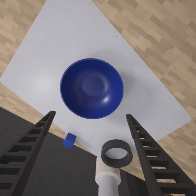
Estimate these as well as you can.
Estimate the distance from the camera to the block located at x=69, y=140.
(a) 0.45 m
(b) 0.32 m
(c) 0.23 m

b

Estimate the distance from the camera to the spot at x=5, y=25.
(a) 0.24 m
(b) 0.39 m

a

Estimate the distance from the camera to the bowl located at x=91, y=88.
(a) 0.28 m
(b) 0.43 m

a

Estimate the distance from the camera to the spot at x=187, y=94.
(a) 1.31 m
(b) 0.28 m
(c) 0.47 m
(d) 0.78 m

b

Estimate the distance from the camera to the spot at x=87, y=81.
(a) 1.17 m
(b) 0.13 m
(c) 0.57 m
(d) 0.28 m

d

